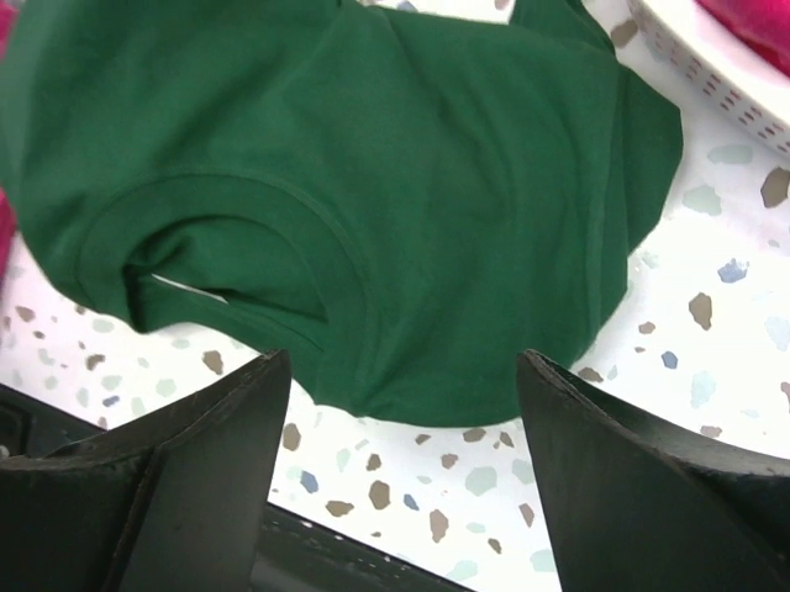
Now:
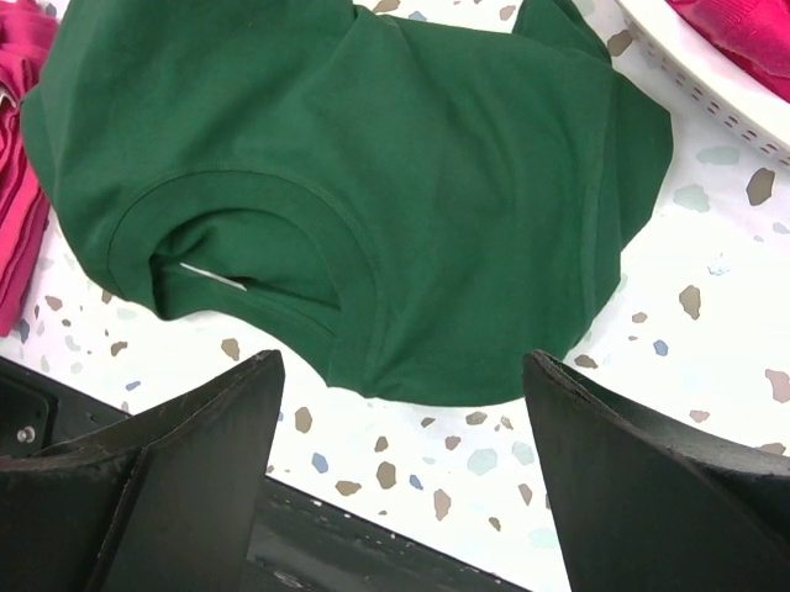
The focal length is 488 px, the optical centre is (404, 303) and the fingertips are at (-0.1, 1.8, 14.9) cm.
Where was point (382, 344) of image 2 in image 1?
[373, 360]
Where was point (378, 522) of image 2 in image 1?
[371, 544]
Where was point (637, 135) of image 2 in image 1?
[645, 133]
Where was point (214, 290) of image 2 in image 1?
[192, 301]
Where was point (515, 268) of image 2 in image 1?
[515, 277]
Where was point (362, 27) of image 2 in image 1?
[347, 18]
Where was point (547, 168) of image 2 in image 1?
[549, 169]
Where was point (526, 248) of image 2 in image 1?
[526, 256]
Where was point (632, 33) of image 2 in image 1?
[638, 23]
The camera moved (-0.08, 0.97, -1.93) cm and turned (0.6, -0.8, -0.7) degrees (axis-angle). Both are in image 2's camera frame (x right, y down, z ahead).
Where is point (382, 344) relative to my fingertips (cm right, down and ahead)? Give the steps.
Same point in image 1: (373, 360)
Lens distortion: small
Corrected for the turn = (373, 360) rotated by (-0.6, 0.8, 0.7) degrees = (379, 365)
Disparity in y = 365 − 344 = 21 px
Pixels from centre = 365 − 303 = 62 px
Depth = (focal length × move down − pixels from centre × move ahead) ÷ disparity = (488 × 0.97 − 62 × (-1.93)) ÷ 21 = (473.36 − (-119.66)) ÷ 21 = 593.02 ÷ 21 = 28.2 cm
Right of the camera = (x − centre x) × depth ÷ focal length = (382 − 404) × 28.2 ÷ 488 = -1.3 cm
Down from the camera = (y − centre y) × depth ÷ focal length = (344 − 303) × 28.2 ÷ 488 = 2.4 cm
Offset = (right, down, depth) − fingertips = (-1.3, 2.4, 28.2) − (-0.1, 1.8, 14.9) = (-1.2, 0.6, 13.3) cm
Between the fingers? no
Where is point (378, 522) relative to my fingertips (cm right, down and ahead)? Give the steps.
Same point in image 1: (371, 544)
Lens distortion: small
Corrected for the turn = (371, 544) rotated by (-0.6, 0.8, 0.7) degrees = (375, 550)
Disparity in y = 550 − 522 = 28 px
Pixels from centre = 550 − 303 = 247 px
Depth = (focal length × move down − pixels from centre × move ahead) ÷ disparity = (488 × 0.97 − 247 × (-1.93)) ÷ 28 = (473.36 − (-476.71)) ÷ 28 = 950.07 ÷ 28 = 33.9 cm
Right of the camera = (x − centre x) × depth ÷ focal length = (378 − 404) × 33.9 ÷ 488 = -1.8 cm
Down from the camera = (y − centre y) × depth ÷ focal length = (522 − 303) × 33.9 ÷ 488 = 15.2 cm
Offset = (right, down, depth) − fingertips = (-1.8, 15.2, 33.9) − (-0.1, 1.8, 14.9) = (-1.7, 13.4, 19.0) cm
Between the fingers? no
